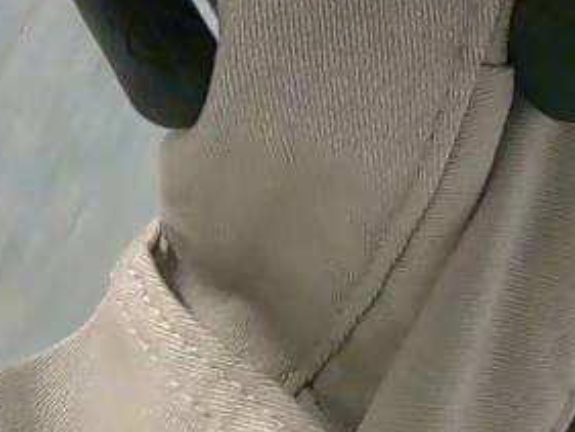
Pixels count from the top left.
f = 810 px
Compute the depth of the spot at (x=50, y=89) in camera coordinates. Report lengths in cm. Return JSON.
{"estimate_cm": 51.2}
depth of the spot at (x=111, y=244)
Report lengths in cm. Return JSON.
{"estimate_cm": 53.4}
How far apart are the spot at (x=50, y=89) and the spot at (x=70, y=267) in real space, point to point, in cm? Return JSON.
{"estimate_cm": 11.2}
Guess how far the spot at (x=138, y=179) is from the lens. Report lengths in cm. Return JSON.
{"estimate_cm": 53.3}
What is the distance between the spot at (x=3, y=134) and the spot at (x=74, y=31), measured point to point, in cm? Return JSON.
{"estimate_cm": 7.5}
